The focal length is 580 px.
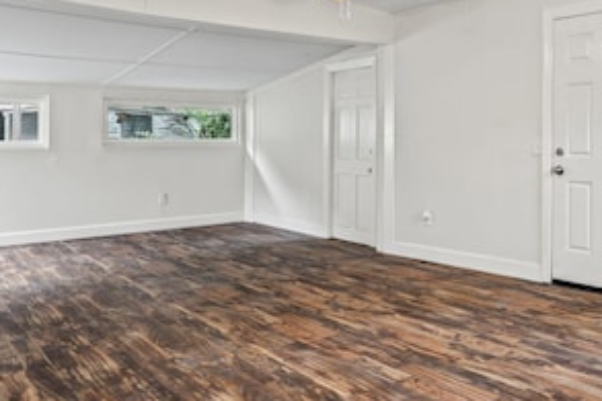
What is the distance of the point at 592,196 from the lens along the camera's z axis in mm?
4145

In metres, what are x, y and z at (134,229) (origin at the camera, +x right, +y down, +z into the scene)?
(-2.00, 0.34, 7.86)

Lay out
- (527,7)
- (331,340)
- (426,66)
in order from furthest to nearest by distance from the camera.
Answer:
(426,66) → (527,7) → (331,340)

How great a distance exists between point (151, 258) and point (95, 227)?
1792mm

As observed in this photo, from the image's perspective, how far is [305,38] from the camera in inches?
214

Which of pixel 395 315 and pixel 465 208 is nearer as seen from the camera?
pixel 395 315

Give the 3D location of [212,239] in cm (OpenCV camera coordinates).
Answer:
(-98, 44, 725)

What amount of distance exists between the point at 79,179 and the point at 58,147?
1.45 feet

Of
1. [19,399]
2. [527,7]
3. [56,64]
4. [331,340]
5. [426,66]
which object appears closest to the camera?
[19,399]

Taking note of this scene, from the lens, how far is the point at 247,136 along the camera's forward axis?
8.61 meters

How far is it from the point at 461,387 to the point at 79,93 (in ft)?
20.4

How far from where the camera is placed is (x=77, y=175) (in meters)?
7.53

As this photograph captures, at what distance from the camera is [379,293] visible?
444 centimetres

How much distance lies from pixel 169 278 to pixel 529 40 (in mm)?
3606

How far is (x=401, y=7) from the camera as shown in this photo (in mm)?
5534

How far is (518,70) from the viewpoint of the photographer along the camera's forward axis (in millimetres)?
4617

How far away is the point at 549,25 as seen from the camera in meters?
4.34

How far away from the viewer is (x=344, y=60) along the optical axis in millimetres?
6657

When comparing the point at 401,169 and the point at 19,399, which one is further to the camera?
the point at 401,169

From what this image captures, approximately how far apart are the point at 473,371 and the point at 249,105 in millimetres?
6331

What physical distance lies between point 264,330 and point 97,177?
4660 millimetres

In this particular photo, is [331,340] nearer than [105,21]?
Yes

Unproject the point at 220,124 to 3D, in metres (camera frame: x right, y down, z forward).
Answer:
(-1.07, -1.10, 8.63)
